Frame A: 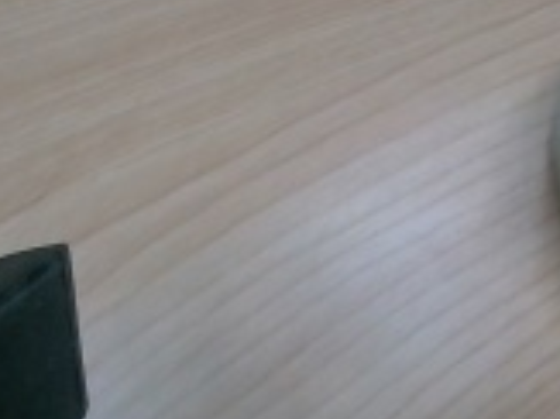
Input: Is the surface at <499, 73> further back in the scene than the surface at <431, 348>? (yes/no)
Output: Yes.
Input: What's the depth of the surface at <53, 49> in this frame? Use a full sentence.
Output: By my estimate, the surface at <53, 49> is 7.3 in from the camera.
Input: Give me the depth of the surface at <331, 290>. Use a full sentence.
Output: From the lens, the surface at <331, 290> is about 5.8 in away.
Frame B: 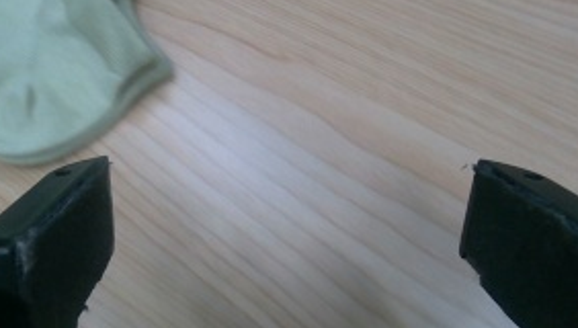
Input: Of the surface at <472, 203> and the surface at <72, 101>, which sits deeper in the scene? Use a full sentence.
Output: Given the surface at <472, 203> and the surface at <72, 101>, the farther one from the lens is the surface at <72, 101>.
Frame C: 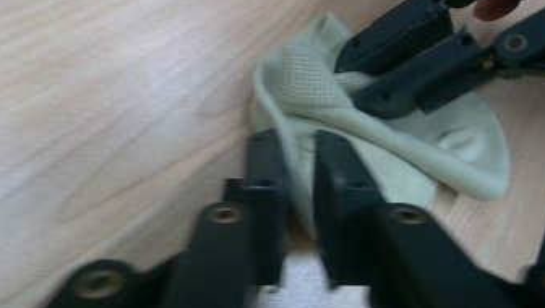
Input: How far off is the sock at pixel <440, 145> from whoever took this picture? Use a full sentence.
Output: The sock at pixel <440, 145> appears at a camera distance of 5.0 in.
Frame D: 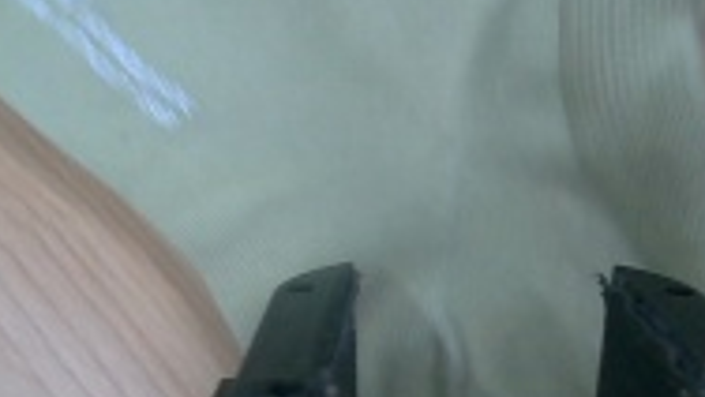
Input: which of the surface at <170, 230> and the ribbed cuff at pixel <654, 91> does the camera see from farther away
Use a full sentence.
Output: Between the ribbed cuff at pixel <654, 91> and the surface at <170, 230>, the one that lies farther from the camera is the surface at <170, 230>.
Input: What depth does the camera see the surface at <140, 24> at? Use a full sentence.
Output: The camera is separated from the surface at <140, 24> by 5.7 in.
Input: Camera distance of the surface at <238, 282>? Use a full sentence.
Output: The estimated depth of the surface at <238, 282> from the camera is 4.3 in.
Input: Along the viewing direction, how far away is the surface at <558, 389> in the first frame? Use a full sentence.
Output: The image puts the surface at <558, 389> in the first frame at a depth of 5.4 in.
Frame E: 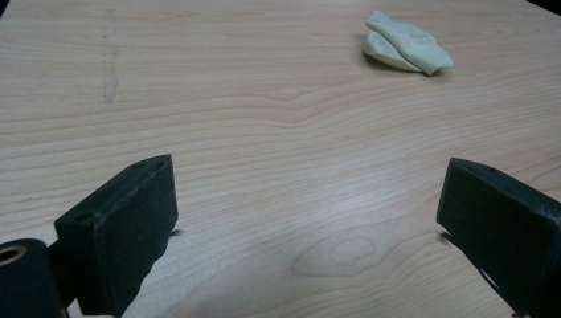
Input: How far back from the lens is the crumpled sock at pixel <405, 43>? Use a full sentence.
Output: The crumpled sock at pixel <405, 43> is at a depth of 11.1 in.
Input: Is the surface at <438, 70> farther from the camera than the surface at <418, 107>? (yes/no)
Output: Yes.
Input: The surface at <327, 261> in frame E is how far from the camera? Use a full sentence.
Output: The image puts the surface at <327, 261> in frame E at a depth of 5.2 in.
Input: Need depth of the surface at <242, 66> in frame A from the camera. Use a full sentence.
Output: The surface at <242, 66> in frame A has a depth from the camera of 7.3 in.
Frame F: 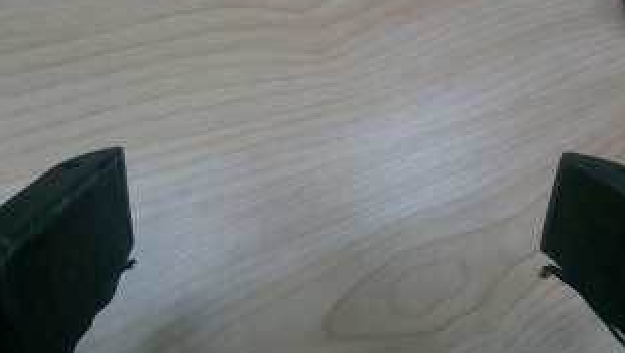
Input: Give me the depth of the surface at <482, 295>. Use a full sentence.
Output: The surface at <482, 295> sits 4.9 in from the camera.
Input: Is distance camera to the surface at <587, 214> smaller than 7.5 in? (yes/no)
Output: Yes.
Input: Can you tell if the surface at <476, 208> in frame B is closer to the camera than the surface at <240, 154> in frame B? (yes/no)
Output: Yes.
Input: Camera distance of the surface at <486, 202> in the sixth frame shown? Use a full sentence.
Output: The distance from the camera to the surface at <486, 202> in the sixth frame shown comes out to 5.5 in.
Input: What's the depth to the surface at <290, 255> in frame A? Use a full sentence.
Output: The range from the camera to the surface at <290, 255> in frame A is 6.0 in.
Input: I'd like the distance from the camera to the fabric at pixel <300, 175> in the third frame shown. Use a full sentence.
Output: The z-distance from the camera to the fabric at pixel <300, 175> in the third frame shown is 3.8 in.
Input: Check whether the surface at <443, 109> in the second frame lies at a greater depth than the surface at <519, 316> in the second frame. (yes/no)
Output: Yes.
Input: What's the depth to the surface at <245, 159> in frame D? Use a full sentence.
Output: The camera is separated from the surface at <245, 159> in frame D by 4.7 in.
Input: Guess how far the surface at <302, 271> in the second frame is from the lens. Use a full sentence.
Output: The camera sees the surface at <302, 271> in the second frame at a depth of 5.1 in.
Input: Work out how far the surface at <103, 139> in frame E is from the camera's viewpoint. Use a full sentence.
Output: The distance from the camera to the surface at <103, 139> in frame E is 6.4 in.
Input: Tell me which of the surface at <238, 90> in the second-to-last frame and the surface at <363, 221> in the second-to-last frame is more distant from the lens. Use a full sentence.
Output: Of the pair the surface at <238, 90> in the second-to-last frame and the surface at <363, 221> in the second-to-last frame, the one farther out is the surface at <238, 90> in the second-to-last frame.
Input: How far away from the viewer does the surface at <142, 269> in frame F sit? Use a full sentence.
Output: By my estimate, the surface at <142, 269> in frame F is 4.5 in from the camera.
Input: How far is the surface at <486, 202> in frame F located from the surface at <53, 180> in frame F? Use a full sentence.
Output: The segment joining the surface at <486, 202> in frame F and the surface at <53, 180> in frame F has a length of 4.7 in.
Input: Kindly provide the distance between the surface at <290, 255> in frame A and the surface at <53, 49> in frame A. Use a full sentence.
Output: The distance separating the surface at <290, 255> in frame A and the surface at <53, 49> in frame A is roughly 3.2 in.
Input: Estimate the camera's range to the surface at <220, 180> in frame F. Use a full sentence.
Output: The camera sees the surface at <220, 180> in frame F at a depth of 5.2 in.
